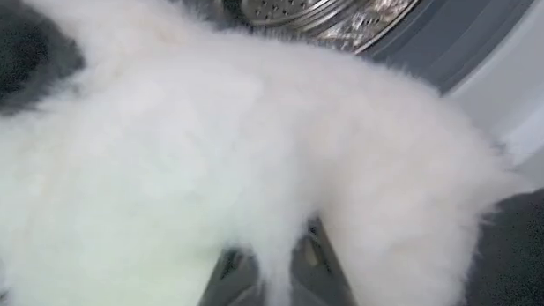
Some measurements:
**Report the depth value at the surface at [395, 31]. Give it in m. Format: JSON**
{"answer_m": 0.328}

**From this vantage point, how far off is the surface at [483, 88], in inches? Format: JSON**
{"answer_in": 11.5}

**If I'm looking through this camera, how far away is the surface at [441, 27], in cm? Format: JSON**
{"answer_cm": 28.8}

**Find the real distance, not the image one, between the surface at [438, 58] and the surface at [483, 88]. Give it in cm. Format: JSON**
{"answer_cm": 4.2}

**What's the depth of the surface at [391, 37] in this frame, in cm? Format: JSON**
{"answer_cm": 32.9}

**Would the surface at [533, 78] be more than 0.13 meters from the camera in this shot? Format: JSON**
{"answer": true}

